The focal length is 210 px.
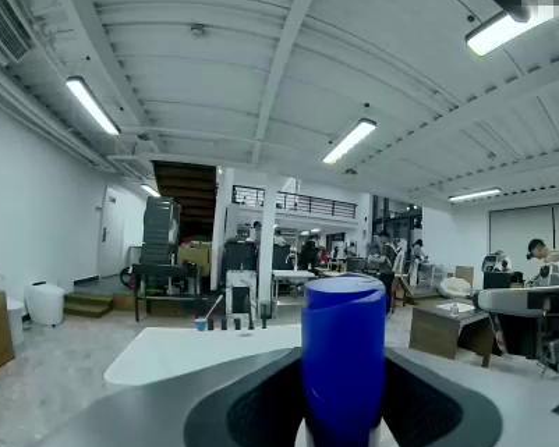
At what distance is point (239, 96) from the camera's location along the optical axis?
239.5 centimetres

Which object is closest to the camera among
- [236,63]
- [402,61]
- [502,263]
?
[402,61]

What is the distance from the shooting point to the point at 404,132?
2432 mm

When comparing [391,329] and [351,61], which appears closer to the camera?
[351,61]

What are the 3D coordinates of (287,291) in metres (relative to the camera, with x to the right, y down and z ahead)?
(0.141, 1.431, 4.318)

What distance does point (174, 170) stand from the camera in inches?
171.28

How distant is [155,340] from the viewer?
4.335 feet

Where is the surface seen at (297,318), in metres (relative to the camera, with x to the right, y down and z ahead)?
(0.278, 1.738, 3.651)

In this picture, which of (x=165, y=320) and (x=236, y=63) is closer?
(x=236, y=63)

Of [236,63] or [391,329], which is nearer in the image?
[236,63]

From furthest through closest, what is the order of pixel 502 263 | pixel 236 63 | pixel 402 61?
pixel 502 263
pixel 236 63
pixel 402 61

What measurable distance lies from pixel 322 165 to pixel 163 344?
3747 mm

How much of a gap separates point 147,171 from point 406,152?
5382 millimetres

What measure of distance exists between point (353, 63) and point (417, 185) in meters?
3.667

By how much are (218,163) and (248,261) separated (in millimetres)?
1873

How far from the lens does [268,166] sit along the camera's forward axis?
405.2 centimetres

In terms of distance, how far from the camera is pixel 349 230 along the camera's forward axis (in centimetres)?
590.4

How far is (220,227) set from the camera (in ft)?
14.333

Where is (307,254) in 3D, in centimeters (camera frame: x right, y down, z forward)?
(60.7, 68.4, 464.5)

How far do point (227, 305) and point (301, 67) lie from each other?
3.240m

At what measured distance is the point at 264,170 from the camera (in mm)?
4041

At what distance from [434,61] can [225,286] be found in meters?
4.424

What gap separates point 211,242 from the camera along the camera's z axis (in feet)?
14.528
